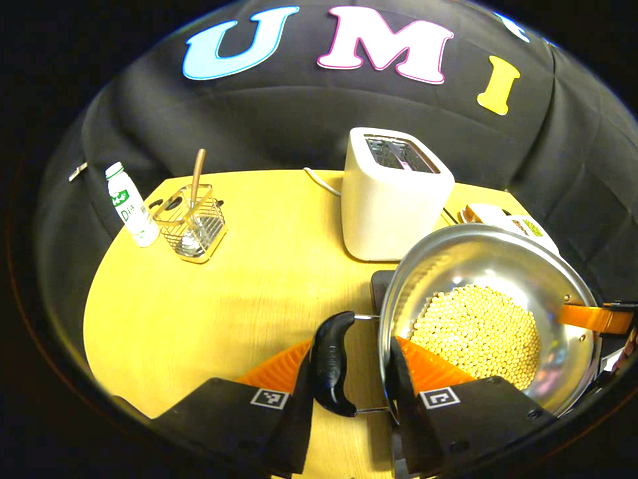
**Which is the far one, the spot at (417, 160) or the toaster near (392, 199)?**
the spot at (417, 160)

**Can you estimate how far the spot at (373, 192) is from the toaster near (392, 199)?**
2.3 centimeters

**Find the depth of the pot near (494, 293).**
19.2 centimeters

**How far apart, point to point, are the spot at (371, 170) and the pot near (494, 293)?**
22.7 centimeters

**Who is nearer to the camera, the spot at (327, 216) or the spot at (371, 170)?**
the spot at (371, 170)

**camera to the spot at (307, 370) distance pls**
9.9 centimeters

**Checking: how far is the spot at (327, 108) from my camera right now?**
49.4 centimeters

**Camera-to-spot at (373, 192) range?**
21.9 centimeters

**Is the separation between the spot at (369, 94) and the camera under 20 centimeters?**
no

